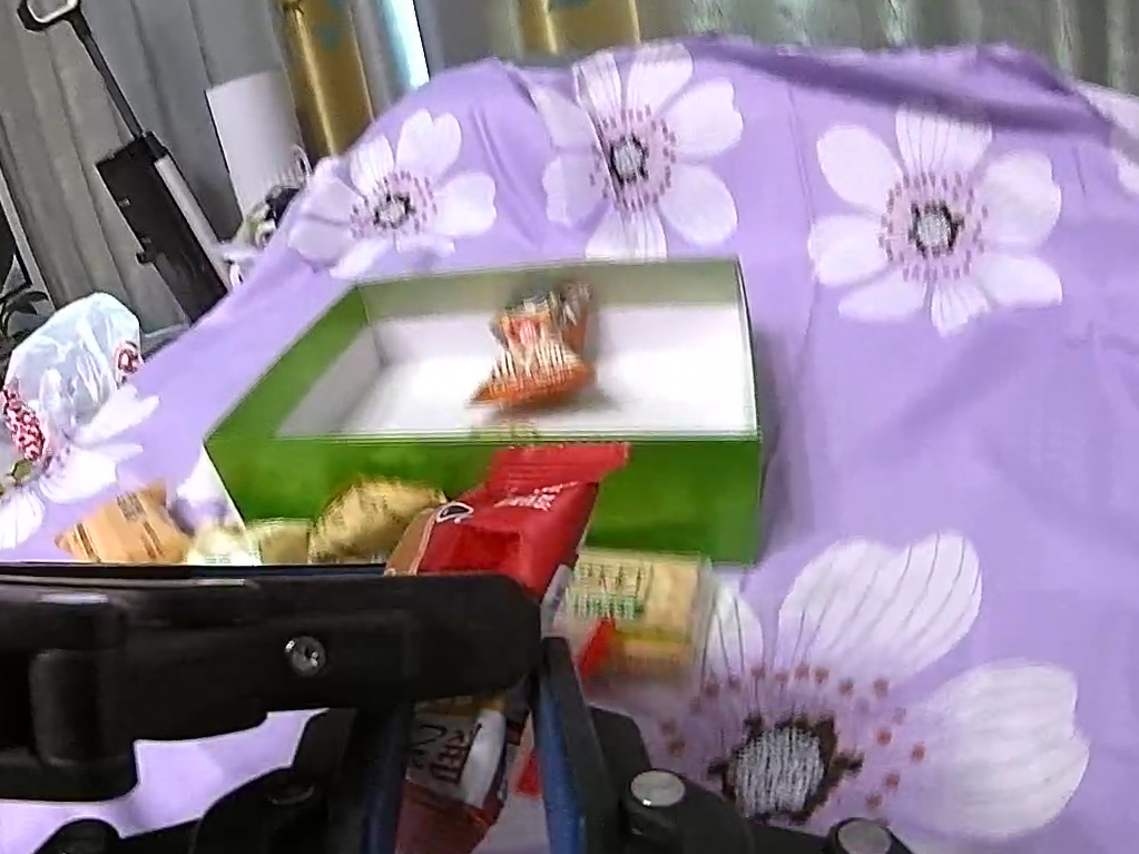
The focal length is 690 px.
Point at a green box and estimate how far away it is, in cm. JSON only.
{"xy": [371, 393], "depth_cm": 48.1}
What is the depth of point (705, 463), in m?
0.257
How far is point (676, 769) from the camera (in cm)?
21.4
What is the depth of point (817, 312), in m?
0.459
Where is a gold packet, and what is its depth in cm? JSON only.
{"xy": [364, 518], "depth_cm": 28.7}
